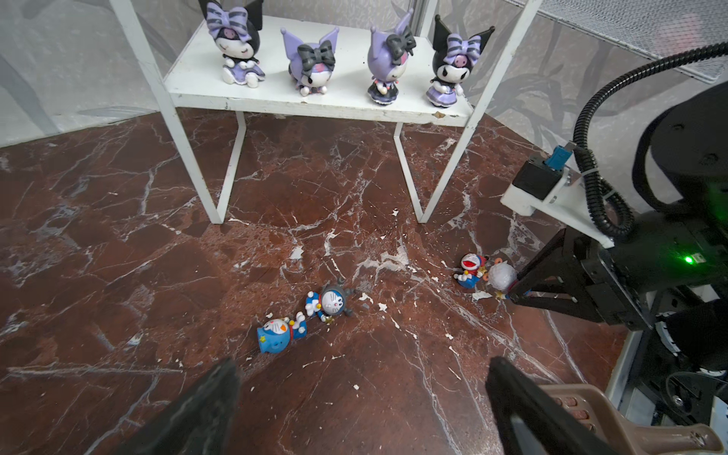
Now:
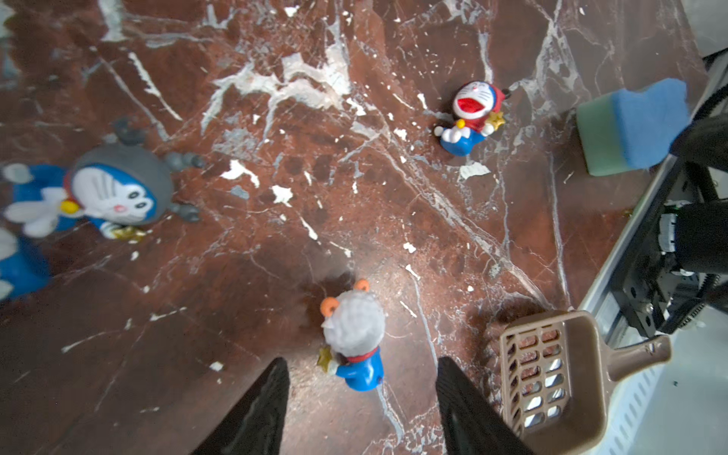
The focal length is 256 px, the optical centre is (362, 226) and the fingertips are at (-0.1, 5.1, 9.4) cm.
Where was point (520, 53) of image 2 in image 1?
[495, 236]
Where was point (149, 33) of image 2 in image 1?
[337, 251]
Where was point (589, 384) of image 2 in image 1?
out of view
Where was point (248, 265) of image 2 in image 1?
[369, 338]
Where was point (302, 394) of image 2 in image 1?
[397, 416]
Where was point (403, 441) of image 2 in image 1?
out of view
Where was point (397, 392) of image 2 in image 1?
[455, 429]
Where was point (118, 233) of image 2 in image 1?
[327, 318]
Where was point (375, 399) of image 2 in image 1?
[441, 431]
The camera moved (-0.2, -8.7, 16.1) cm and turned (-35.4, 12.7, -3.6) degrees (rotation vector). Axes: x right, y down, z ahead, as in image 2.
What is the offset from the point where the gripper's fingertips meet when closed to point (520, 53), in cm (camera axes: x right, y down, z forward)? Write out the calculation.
Match in image 1: (495, 236)
Lens distortion: small
Without the rotation = (495, 236) rotated by (35.4, -12.7, 3.6) degrees = (448, 74)
Parallax in x = 448 − 520 = -72 px
Pixels from centre = 448 − 362 = 86 px
Depth = (focal length × move right − pixels from centre × move ahead) / parallax = (256 × (-0.2) − 86 × 16.1) / (-72) = (-51.2 − 1384.6) / (-72) = -1435.8 / (-72) = 19.9 cm
Right of the camera ≈ 12.3 cm
Down from the camera ≈ -12.6 cm
From the fingertips = (right, down, depth) − fingertips = (12.3, -12.6, 19.9) − (-0.1, 5.1, 9.4) = (12.4, -17.7, 10.5) cm
Is that point where the fingertips would close? no
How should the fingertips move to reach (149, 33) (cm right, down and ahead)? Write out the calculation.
Match in image 1: (337, 251)
Lens distortion: small
Without the rotation = (337, 251) rotated by (35.4, -12.7, 3.6) degrees = (271, 71)
Parallax in x = 271 − 149 = 122 px
Pixels from centre = 271 − 362 = -91 px
Depth = (focal length × move right − pixels from centre × move ahead) / parallax = (256 × (-0.2) − (-91) × 16.1) / 122 = (-51.2 − (-1465.1)) / 122 = 1413.9 / 122 = 11.6 cm
Right of the camera ≈ -9.7 cm
Down from the camera ≈ -8.2 cm
From the fingertips = (right, down, depth) − fingertips = (-9.7, -8.2, 11.6) − (-0.1, 5.1, 9.4) = (-9.6, -13.3, 2.2) cm
Is that point where the fingertips would close? no
